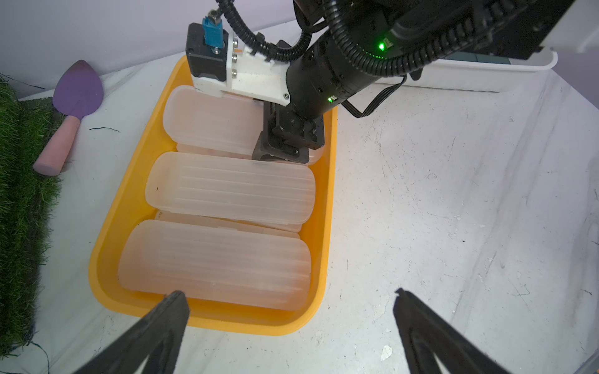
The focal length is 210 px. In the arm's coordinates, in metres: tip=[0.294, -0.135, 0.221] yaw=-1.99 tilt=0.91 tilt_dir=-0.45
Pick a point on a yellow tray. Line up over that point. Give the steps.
Yellow tray: pixel (213, 314)
Going straight down, the gripper lands at: (290, 295)
Error right in the picture ≈ -0.077 m
Error up in the picture ≈ -0.016 m
Picture right, in the arm's axes = (cos(yaw), sin(yaw)) = (cos(-1.99), sin(-1.99)) = (-0.407, -0.913)
Picture up, in the arm's axes = (-sin(yaw), cos(yaw)) = (0.913, -0.407)
Move = error right · picture right + error up · picture up = -0.077 · (-0.407, -0.913) + (-0.016) · (0.913, -0.407) = (0.017, 0.077) m
Goal = tip + move = (0.294, -0.135) + (0.017, 0.077) = (0.311, -0.058) m
Distance to move = √(0.017² + 0.077²) = 0.079 m
Lined up already (within 0.02 m)? 0.079 ≥ 0.02, so no
